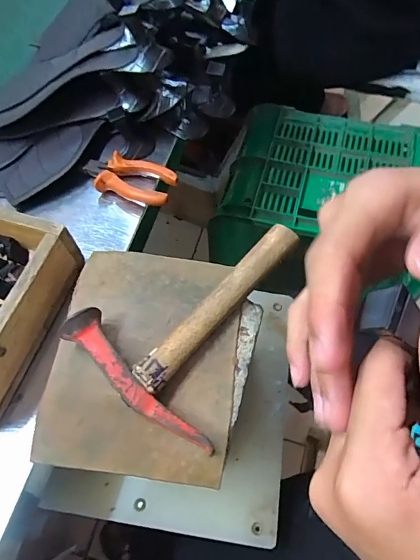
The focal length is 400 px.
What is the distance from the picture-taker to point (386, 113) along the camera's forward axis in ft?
3.075

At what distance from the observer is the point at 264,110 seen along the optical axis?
0.843 metres

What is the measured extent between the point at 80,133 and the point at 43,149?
0.049 metres

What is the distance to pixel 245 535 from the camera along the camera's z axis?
1.321ft

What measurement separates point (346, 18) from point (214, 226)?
1.426 ft

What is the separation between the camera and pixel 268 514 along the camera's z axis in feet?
1.352

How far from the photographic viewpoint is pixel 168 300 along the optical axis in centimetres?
35.5

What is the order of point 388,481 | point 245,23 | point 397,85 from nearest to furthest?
point 388,481
point 245,23
point 397,85

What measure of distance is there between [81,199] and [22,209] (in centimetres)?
6.8

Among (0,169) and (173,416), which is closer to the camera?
(173,416)

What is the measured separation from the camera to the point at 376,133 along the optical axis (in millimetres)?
791

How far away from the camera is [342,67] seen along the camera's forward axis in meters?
0.839

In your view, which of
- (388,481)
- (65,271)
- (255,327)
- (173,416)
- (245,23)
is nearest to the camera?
(388,481)

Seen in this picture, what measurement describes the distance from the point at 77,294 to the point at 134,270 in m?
0.055

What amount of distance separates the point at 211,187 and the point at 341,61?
465 millimetres

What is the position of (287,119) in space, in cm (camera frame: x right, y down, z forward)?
(15.7, -32.5, 81.1)

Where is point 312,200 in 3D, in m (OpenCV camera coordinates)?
(0.185, -0.143, 0.719)

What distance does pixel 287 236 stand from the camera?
14.42 inches

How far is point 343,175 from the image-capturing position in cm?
73.7

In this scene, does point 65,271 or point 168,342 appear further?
point 65,271

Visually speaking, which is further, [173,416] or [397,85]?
[397,85]

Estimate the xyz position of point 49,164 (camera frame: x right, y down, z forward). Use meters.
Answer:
(-0.183, -0.131, 0.460)

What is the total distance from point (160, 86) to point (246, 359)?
32.3cm
